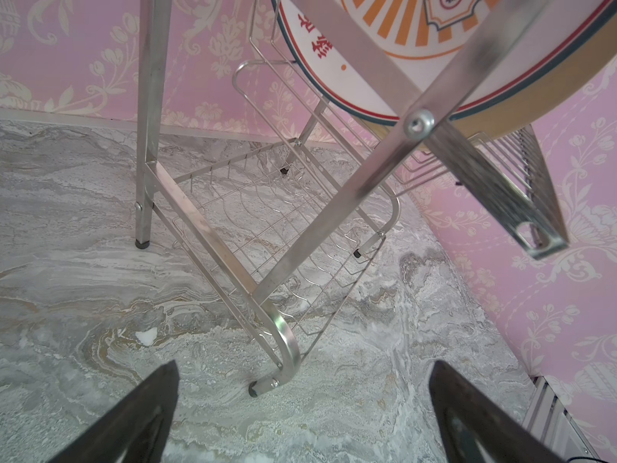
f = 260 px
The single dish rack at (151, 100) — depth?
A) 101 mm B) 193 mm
B) 193 mm
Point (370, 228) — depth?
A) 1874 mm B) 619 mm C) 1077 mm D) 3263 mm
B) 619 mm
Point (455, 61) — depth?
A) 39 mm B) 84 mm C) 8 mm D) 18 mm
B) 84 mm
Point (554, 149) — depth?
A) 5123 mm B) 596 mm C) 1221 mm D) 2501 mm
B) 596 mm
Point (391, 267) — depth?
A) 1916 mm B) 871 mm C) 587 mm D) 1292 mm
C) 587 mm
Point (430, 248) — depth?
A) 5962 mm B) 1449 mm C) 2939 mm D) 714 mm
D) 714 mm
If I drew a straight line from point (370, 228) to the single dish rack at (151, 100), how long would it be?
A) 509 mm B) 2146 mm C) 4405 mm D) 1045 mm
A) 509 mm
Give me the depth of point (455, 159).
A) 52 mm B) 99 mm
B) 99 mm
